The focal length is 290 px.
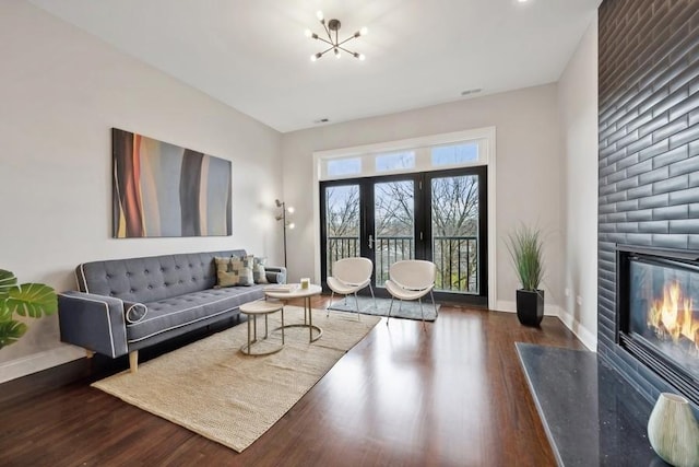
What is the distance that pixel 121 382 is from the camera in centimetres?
216

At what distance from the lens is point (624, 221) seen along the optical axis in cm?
205

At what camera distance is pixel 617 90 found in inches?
84.5

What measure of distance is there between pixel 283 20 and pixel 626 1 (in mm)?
2606

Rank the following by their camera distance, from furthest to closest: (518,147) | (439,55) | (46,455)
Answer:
(518,147) → (439,55) → (46,455)

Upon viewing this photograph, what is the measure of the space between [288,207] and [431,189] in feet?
8.46

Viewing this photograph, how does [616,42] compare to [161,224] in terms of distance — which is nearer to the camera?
[616,42]

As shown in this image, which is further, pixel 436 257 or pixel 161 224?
pixel 436 257

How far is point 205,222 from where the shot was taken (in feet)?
12.9

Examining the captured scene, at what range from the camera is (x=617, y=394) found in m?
1.77

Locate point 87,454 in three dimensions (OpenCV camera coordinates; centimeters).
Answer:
(-133, 112, 147)

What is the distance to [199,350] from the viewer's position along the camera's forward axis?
272 centimetres

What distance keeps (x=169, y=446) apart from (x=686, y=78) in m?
3.30

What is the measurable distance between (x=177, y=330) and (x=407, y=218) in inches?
132

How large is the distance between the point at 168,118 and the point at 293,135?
7.48 feet

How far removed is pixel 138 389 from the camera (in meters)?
2.05

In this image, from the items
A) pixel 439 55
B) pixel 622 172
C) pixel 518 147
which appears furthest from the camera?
pixel 518 147

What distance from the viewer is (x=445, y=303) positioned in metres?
4.36

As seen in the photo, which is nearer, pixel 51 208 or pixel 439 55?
pixel 51 208

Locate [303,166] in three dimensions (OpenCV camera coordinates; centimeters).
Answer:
(-85, -122, 529)

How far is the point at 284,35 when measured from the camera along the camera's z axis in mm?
2740

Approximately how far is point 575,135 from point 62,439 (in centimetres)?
473

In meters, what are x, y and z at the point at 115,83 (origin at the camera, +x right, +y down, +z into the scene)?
(-2.36, -1.51, 2.91)
